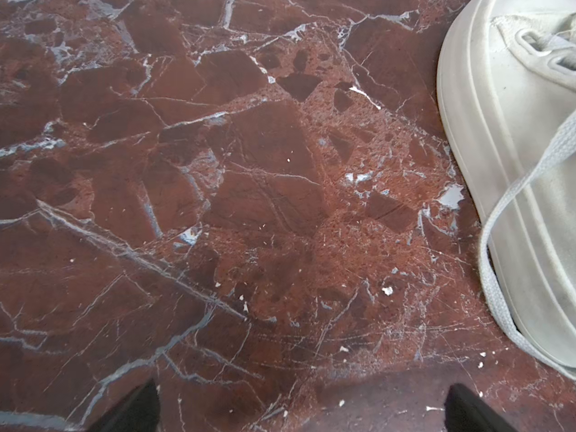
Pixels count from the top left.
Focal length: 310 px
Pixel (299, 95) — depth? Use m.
0.23 meters
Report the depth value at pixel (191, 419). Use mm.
157 millimeters
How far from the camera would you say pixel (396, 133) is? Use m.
0.22 meters
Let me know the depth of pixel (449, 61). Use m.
0.22 meters
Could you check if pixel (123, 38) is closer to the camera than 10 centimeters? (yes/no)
no
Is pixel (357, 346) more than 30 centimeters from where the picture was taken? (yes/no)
no
